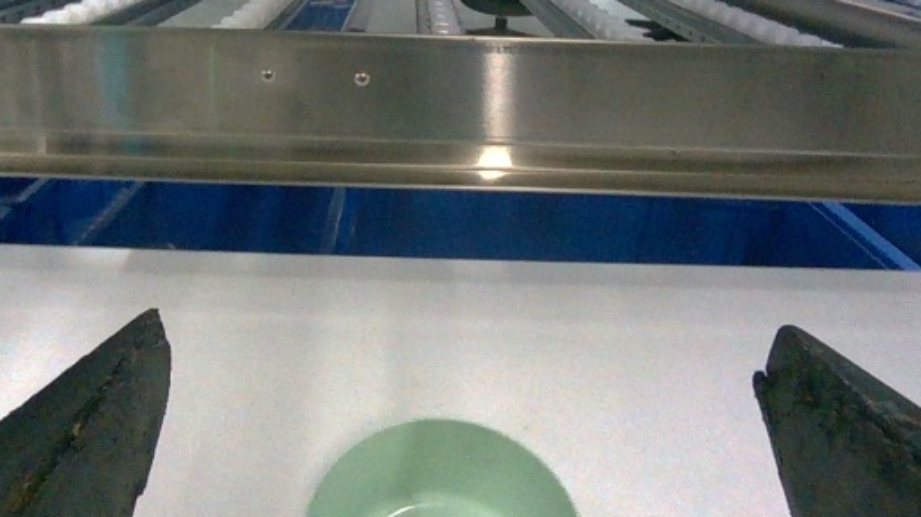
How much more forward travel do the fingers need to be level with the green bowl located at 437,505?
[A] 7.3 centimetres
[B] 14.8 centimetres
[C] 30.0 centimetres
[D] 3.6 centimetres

[B]

